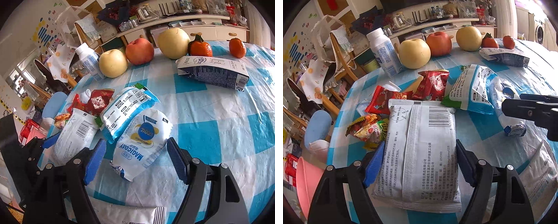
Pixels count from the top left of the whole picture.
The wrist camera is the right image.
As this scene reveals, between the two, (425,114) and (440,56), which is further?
(440,56)

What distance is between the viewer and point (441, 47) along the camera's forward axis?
22.8 centimetres

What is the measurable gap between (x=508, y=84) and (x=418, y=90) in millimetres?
148

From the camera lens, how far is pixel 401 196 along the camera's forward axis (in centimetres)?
7.7

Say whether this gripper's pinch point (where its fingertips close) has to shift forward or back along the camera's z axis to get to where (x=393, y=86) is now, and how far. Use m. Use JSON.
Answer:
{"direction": "forward", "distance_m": 0.062}

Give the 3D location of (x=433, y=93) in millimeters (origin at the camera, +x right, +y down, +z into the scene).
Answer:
(17, -30, 149)

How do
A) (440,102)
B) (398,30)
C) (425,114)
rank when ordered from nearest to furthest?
(425,114)
(440,102)
(398,30)

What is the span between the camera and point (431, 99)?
15.0cm

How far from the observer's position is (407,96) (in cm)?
16.0

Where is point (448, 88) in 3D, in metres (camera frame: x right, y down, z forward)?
(0.048, -0.044, 0.178)

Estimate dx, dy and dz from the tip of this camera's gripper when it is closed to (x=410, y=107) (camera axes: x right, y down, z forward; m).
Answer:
(-0.014, -0.043, 0.003)

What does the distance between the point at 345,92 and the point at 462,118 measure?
176.5cm

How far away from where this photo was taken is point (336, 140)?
0.605 ft

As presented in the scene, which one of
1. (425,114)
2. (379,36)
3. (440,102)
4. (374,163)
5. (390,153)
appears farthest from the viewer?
(379,36)

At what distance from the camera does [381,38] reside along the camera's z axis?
18.0cm

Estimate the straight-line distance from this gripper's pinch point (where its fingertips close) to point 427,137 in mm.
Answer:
26

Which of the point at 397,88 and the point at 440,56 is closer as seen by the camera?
the point at 397,88

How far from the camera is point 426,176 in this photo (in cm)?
8.6

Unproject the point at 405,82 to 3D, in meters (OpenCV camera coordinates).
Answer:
(-0.035, -0.069, 0.226)

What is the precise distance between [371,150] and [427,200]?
0.117m

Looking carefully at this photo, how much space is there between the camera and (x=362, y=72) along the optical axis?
130.0 centimetres

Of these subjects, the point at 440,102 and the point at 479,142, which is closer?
the point at 479,142

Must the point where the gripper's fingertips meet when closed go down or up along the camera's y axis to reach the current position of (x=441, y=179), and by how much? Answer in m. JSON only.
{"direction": "down", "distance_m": 0.026}

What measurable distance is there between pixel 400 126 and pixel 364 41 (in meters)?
1.442

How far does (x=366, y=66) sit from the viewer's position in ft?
3.820

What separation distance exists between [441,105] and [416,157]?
2.98 inches

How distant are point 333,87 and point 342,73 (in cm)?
25.0
